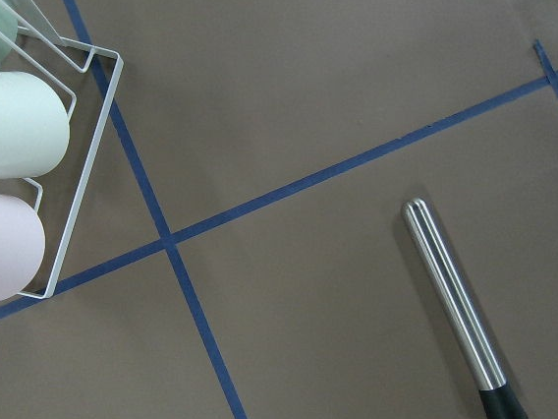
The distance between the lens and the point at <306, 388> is 397 mm.
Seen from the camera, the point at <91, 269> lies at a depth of 398 mm.
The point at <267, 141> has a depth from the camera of 425 mm.
